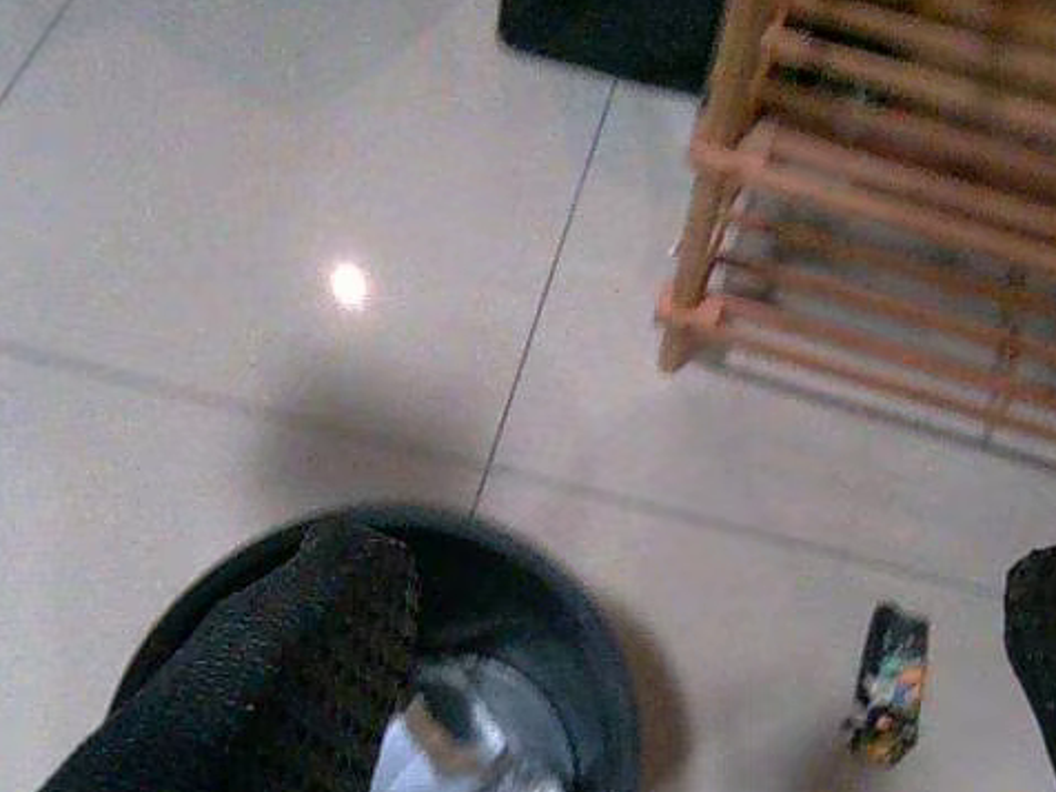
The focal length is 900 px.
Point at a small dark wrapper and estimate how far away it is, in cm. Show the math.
Position in the image: (892, 684)
Endpoints: (874, 759), (910, 612)
Apparent span = sqrt((910 - 874)^2 + (759 - 612)^2) = 151 px
Real span: about 11.6 cm
Depth = focal length * real span / apparent span = 900 * 11.6 / 151 = 69.1 cm
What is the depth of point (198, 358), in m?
0.738
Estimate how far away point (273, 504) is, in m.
0.697
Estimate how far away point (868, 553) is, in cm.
73.1
